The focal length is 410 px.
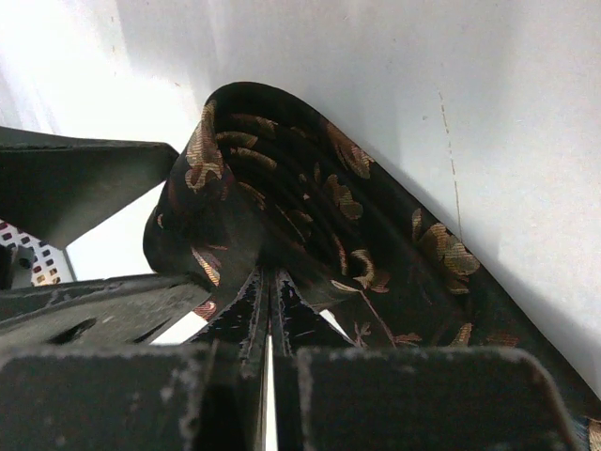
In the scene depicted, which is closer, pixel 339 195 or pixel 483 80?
pixel 483 80

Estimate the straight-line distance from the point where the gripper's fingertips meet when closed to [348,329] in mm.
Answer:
47

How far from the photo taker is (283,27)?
0.505 feet

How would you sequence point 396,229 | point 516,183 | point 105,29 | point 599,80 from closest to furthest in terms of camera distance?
point 599,80, point 516,183, point 396,229, point 105,29

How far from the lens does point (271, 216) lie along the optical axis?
0.532ft

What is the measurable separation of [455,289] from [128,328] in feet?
0.368

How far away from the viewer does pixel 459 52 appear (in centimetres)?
12.2

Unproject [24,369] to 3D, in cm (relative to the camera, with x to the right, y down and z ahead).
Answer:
(-2.3, 1.2, 3.2)

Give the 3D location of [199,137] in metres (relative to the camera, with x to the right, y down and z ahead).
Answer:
(-0.035, -0.030, 0.136)

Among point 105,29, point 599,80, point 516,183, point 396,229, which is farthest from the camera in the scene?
point 105,29

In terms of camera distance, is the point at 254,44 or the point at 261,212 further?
the point at 254,44

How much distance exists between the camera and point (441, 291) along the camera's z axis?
142 mm

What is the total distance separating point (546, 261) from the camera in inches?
5.13

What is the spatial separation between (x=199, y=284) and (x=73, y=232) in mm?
90

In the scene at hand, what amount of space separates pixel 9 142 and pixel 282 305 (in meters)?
0.128

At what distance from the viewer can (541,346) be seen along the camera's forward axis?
5.28 inches

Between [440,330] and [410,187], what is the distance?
0.051 m

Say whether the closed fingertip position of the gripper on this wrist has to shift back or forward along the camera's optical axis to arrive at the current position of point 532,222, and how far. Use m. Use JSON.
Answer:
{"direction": "back", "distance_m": 0.021}

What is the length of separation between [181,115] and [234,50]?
5.3 centimetres

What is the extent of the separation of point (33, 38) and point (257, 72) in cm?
21.8

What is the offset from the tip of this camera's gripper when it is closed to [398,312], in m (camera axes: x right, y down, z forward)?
(0.048, 0.014, 0.004)

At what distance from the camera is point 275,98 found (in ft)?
0.515

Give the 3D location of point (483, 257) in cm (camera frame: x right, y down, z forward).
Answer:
(6.2, 1.1, 14.2)

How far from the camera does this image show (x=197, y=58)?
18.7 centimetres

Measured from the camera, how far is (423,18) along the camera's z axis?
0.124m

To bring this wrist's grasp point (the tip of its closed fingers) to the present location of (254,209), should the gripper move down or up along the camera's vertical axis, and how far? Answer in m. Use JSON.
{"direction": "up", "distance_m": 0.023}

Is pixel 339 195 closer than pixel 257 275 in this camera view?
No
